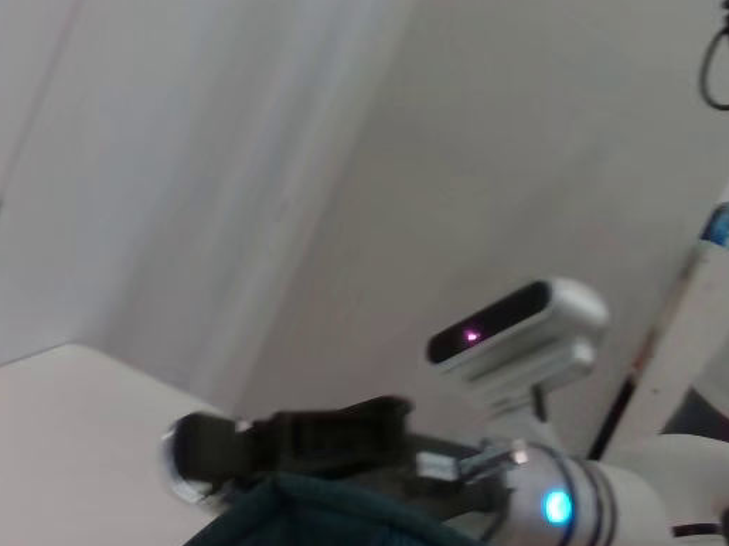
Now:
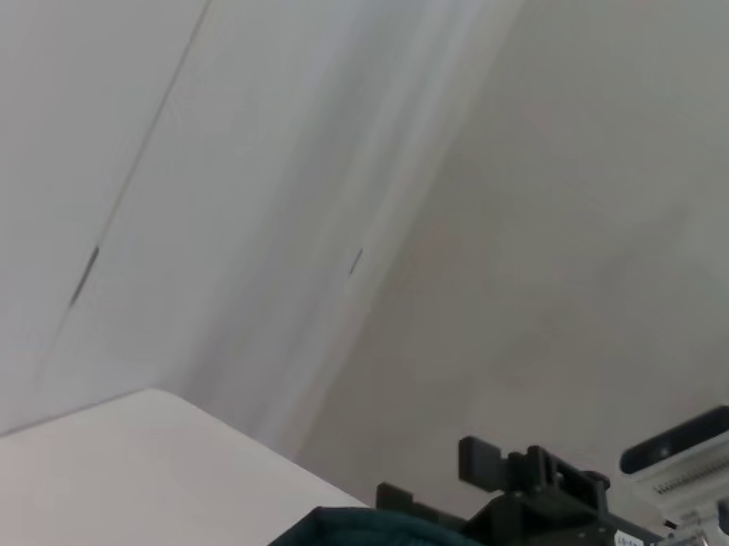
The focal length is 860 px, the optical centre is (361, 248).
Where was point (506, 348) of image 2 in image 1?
[435, 290]
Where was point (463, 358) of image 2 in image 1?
[394, 302]
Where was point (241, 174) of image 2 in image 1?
[150, 122]
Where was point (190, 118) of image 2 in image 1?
[88, 63]
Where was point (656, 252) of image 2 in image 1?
[576, 189]
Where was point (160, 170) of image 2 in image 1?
[60, 118]
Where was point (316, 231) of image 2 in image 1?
[236, 180]
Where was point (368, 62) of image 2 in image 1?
[279, 5]
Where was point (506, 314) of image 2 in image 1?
[434, 257]
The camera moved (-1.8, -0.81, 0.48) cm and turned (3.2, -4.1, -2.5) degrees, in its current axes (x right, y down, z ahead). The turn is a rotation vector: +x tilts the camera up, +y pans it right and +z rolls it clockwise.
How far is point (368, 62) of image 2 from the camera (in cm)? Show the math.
In image 1: (279, 5)
Lens distortion: small
Corrected for the turn = (279, 5) rotated by (-3.2, 4.1, 2.5) degrees = (351, 55)
Disparity in x = 351 - 368 = -17 px
Pixels from centre = 351 - 361 = -10 px
Depth = (focal length · move right - pixels from centre · move ahead) / disparity = (860 · (-1.8) - (-10) · 0.48) / (-17) = (-1548 - (-4.8)) / (-17) = -1543.2 / (-17) = 90.8 cm
